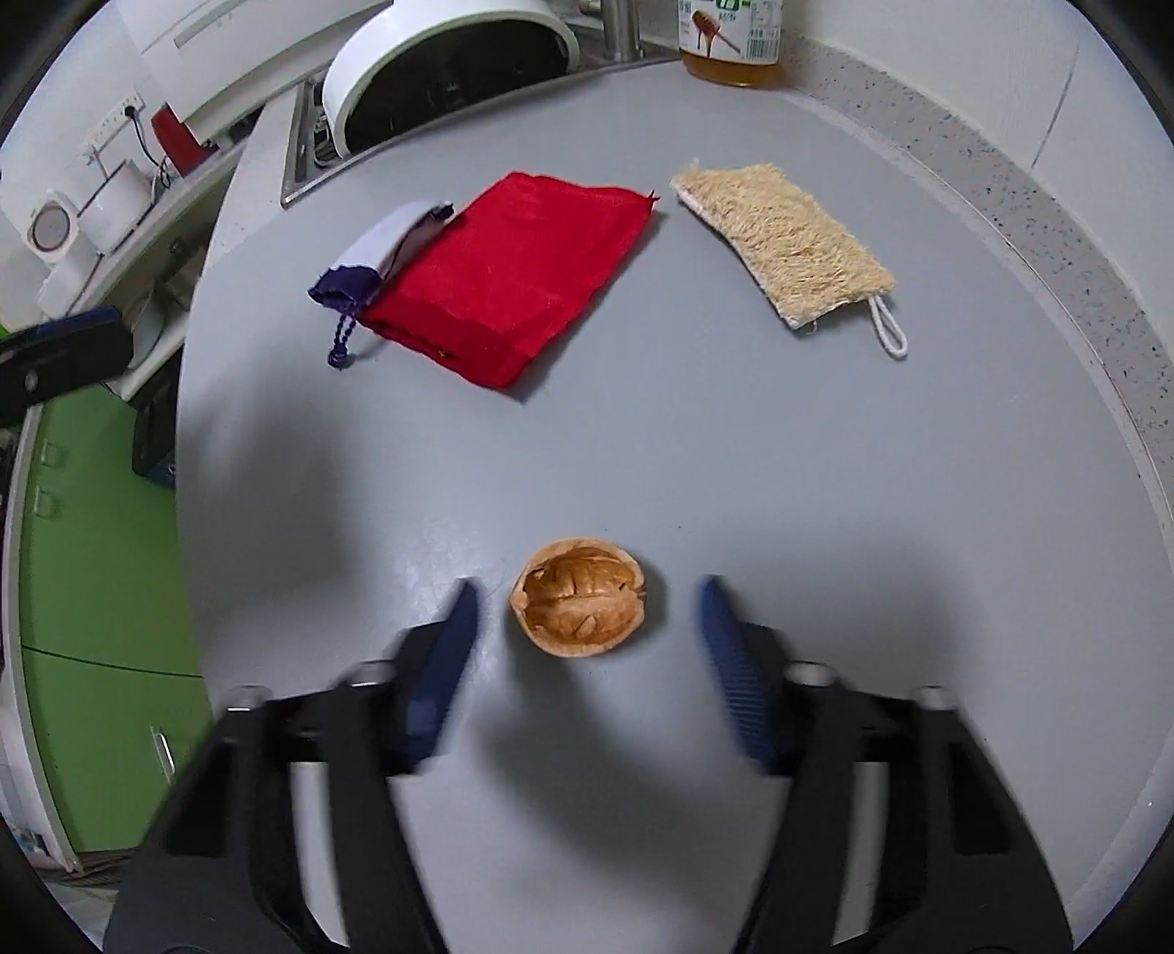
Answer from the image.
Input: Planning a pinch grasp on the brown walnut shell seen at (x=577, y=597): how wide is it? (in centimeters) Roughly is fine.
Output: 4 cm
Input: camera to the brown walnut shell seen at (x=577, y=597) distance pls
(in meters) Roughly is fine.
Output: 0.13 m
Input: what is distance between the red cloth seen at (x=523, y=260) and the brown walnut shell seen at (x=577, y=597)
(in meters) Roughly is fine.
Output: 0.14 m
